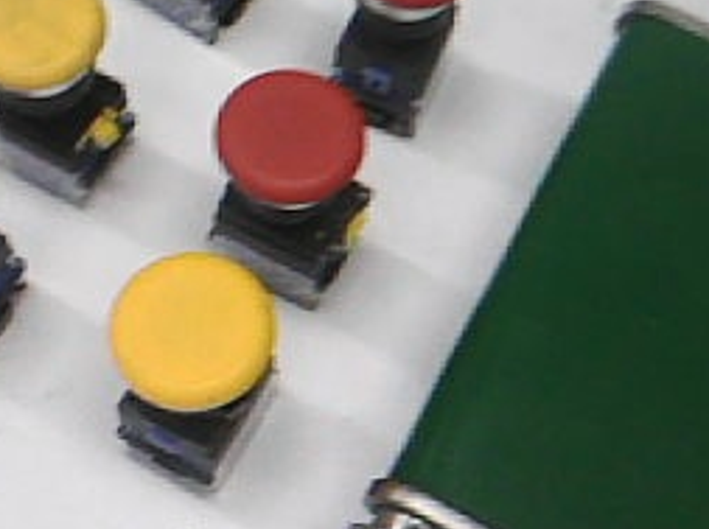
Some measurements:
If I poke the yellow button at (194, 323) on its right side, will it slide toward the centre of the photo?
No.
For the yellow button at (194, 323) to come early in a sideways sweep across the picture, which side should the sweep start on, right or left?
Left.
